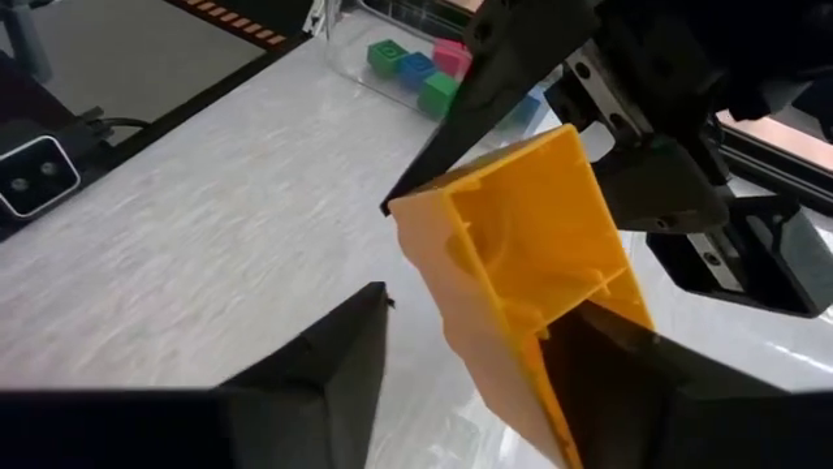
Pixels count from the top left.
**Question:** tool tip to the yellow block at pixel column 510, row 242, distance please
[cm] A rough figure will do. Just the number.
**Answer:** 2

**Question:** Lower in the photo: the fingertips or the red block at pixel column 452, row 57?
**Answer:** the fingertips

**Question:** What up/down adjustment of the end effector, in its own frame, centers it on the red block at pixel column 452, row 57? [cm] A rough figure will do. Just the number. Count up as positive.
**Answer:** 7

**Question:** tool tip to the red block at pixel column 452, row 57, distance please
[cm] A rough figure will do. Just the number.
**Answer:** 38

